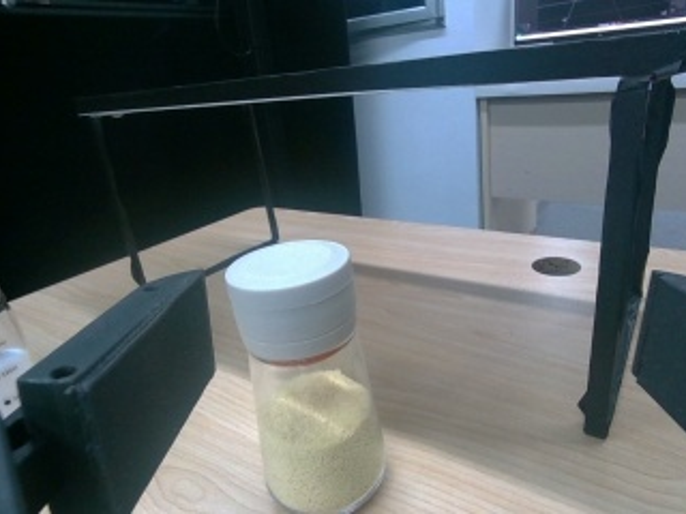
The camera sees the point at (624, 48) at a depth of 22.0 cm.
The extra depth of the point at (412, 277) over the point at (674, 440) is 31.8 cm.
Judging by eye, the point at (50, 33) is 128.6 cm from the camera.
